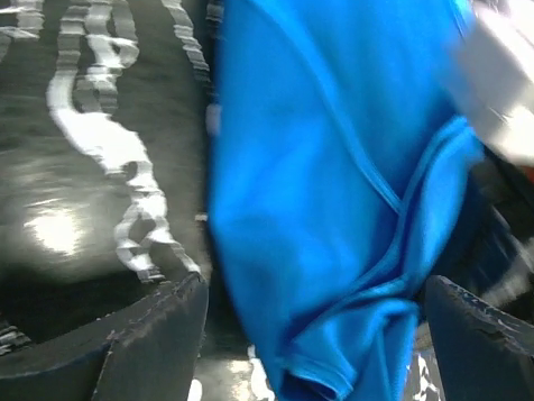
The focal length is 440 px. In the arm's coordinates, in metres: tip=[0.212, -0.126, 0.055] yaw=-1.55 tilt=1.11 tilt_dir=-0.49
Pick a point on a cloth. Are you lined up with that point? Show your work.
Cloth: pixel (343, 152)
Going straight down, the gripper lands at: (256, 279)
Gap right in the image ≈ 0.056 m
Gap up in the image ≈ 0.060 m
Image right, in the arm's axes = (cos(yaw), sin(yaw)) = (cos(-1.55), sin(-1.55)) = (0.021, -1.000)
Image up, in the arm's axes = (-sin(yaw), cos(yaw)) = (1.000, 0.021)
Move = gap right × image right + gap up × image up = 0.056 × (0.021, -1.000) + 0.060 × (1.000, 0.021) = (0.061, -0.055) m
Goal = tip + move = (0.212, -0.126) + (0.061, -0.055) = (0.273, -0.181) m
Distance to move = √(0.061² + (-0.055)²) = 0.082 m
Lined up (within 0.02 m)? 0.082 ≥ 0.02, so no
